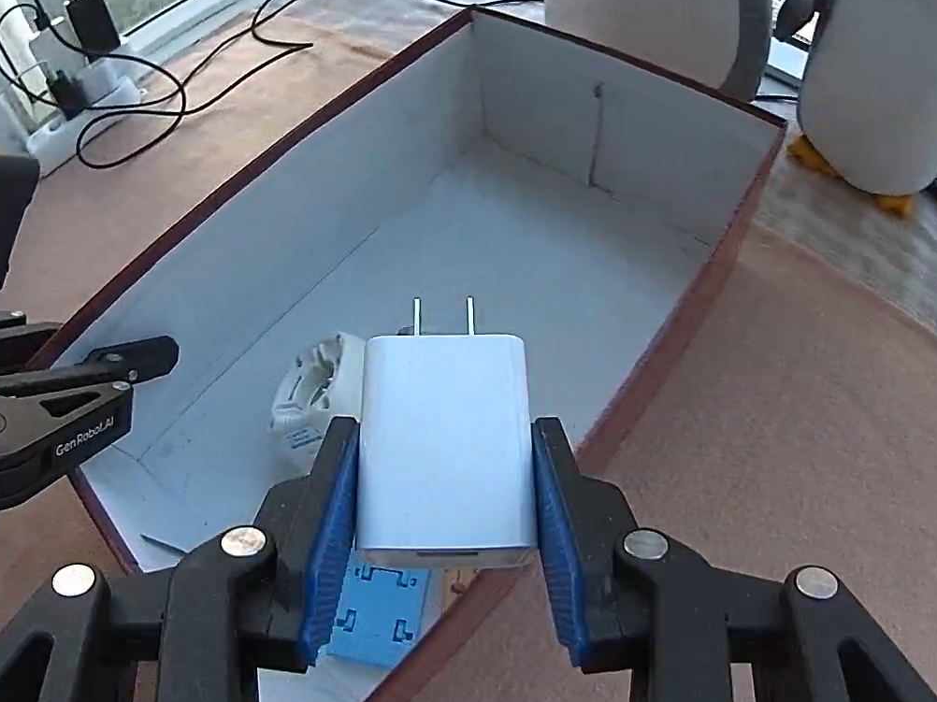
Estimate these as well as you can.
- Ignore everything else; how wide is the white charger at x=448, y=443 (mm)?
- around 33 millimeters
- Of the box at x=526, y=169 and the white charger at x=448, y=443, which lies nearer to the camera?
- the white charger
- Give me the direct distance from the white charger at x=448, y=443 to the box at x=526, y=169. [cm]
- around 28.1 centimeters
